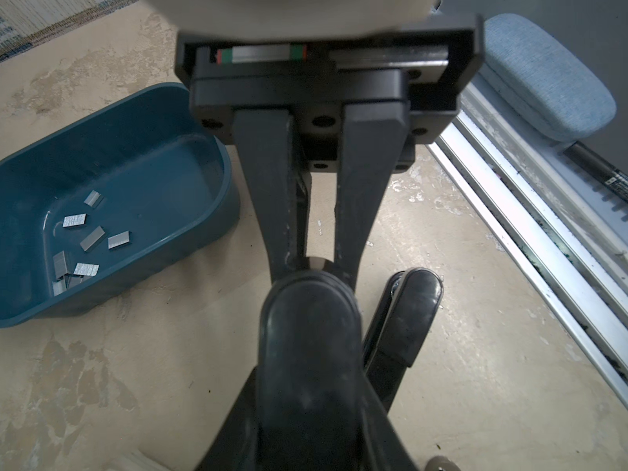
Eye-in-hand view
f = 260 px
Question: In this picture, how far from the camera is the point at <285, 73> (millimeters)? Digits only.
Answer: 83

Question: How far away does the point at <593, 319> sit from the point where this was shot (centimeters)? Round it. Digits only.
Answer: 23

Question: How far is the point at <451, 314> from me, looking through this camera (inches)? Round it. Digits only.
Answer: 10

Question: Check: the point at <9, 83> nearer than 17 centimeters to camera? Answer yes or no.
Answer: no

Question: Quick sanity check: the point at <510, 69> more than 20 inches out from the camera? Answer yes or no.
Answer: no

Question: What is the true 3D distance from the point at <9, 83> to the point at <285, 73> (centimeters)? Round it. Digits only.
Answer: 58

